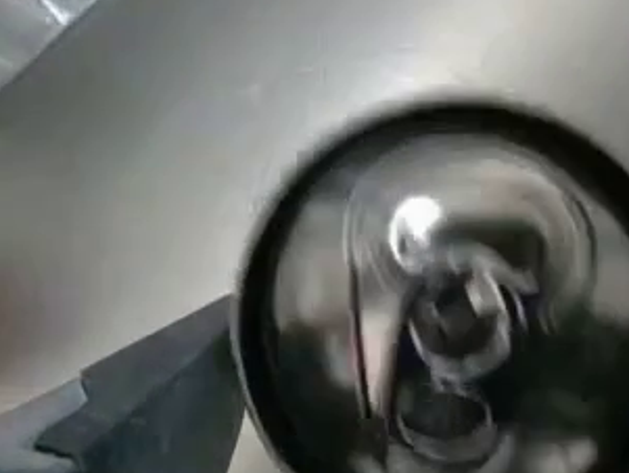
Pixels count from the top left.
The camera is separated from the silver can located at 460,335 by 3 inches.
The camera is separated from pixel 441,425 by 3 inches.
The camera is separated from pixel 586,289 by 3 inches.
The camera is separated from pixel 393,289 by 3 inches.
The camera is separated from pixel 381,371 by 3 inches.
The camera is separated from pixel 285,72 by 10 inches.
